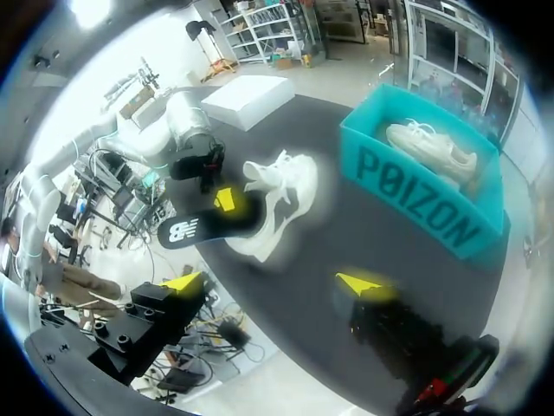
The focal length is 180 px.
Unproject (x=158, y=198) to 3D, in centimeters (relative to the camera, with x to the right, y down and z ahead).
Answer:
(-129.1, -14.2, 182.1)

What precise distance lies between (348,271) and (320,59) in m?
3.81

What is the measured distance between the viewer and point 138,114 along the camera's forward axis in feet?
6.57

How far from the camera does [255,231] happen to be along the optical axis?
34.3 centimetres

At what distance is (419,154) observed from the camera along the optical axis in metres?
0.34

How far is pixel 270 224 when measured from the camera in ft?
1.16

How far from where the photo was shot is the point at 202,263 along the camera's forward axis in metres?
1.33

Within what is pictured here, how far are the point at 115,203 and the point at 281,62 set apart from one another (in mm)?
3628

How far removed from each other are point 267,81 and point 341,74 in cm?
248.3

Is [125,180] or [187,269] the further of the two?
[125,180]

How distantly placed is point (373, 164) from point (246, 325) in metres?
1.04

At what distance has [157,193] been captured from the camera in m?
1.86

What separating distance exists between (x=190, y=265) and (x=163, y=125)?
1252 millimetres

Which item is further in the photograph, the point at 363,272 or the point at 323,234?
the point at 323,234

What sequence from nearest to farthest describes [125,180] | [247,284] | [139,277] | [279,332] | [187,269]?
1. [279,332]
2. [247,284]
3. [187,269]
4. [139,277]
5. [125,180]

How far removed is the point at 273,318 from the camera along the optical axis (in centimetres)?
33.7

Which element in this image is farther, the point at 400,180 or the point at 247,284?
the point at 247,284

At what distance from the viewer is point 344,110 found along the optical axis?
1.831ft

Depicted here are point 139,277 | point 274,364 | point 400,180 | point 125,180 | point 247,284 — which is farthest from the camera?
point 125,180

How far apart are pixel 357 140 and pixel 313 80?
2.76m

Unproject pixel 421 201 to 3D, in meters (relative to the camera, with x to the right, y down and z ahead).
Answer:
(0.295, -0.017, 0.269)

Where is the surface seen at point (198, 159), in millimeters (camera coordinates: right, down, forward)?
(-142, -99, 329)

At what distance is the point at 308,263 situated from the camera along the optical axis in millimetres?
371
